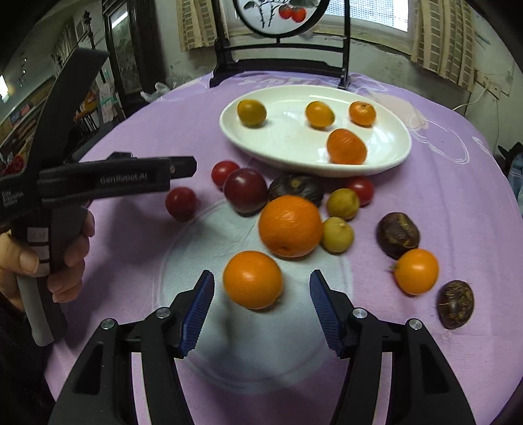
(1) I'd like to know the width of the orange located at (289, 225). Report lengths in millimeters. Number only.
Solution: 43
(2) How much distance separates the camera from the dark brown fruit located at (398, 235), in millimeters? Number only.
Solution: 132
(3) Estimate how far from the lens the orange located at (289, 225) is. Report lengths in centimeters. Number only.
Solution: 13
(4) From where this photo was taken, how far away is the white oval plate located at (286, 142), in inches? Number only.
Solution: 9
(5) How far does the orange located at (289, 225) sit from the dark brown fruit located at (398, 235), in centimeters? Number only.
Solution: 9
